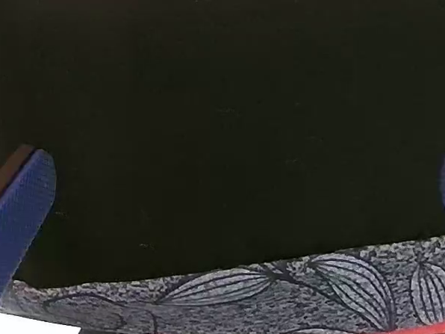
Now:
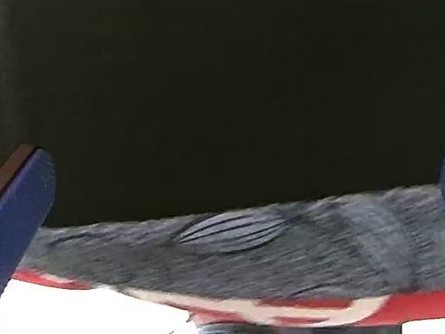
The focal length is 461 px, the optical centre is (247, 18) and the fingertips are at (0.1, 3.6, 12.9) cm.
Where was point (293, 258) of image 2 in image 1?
[277, 306]
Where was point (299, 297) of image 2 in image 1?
out of view
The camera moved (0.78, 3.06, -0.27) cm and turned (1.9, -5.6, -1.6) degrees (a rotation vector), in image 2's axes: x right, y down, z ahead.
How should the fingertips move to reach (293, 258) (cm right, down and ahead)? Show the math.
Match in image 1: (277, 306)
Lens distortion: too large to triangulate
Estimated depth ≈ 14.9 cm
Right of the camera ≈ 1.6 cm
Down from the camera ≈ 8.7 cm
Offset = (right, down, depth) - fingertips = (1.6, 8.7, 14.9) - (0.1, 3.6, 12.9) = (1.5, 5.1, 2.0) cm
Would the fingertips close on that exact spot? no
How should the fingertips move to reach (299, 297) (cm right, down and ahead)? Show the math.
Match in image 1: out of view, so can't triangulate
Estimated depth ≈ 15.1 cm
Right of the camera ≈ 2.0 cm
Down from the camera ≈ 10.6 cm
Offset = (right, down, depth) - fingertips = (2.0, 10.6, 15.1) - (0.1, 3.6, 12.9) = (1.9, 7.0, 2.2) cm
Would the fingertips close on that exact spot? no
